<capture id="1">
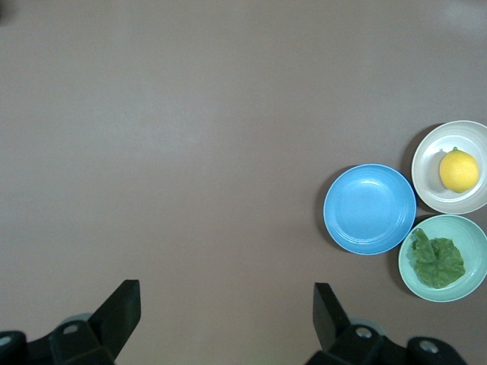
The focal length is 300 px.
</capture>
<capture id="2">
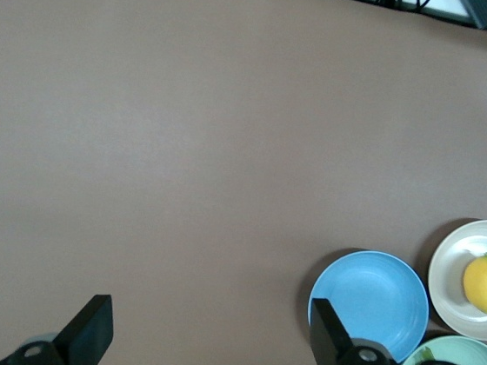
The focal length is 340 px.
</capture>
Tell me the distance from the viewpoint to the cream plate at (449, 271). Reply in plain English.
Approximately 567 mm.
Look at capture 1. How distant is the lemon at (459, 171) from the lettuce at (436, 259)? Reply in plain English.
About 202 mm, straight-line.
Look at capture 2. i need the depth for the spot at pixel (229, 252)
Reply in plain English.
The depth is 562 mm.
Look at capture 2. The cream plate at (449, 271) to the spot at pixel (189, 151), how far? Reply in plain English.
They're about 479 mm apart.
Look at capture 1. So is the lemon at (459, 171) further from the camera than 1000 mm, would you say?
No.
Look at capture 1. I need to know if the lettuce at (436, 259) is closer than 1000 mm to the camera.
Yes.
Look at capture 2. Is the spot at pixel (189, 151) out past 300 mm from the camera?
Yes.
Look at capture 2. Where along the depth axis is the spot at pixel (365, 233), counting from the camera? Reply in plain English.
571 mm.
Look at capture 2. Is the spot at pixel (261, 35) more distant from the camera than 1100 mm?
No.
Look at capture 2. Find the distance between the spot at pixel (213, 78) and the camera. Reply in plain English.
560 mm.
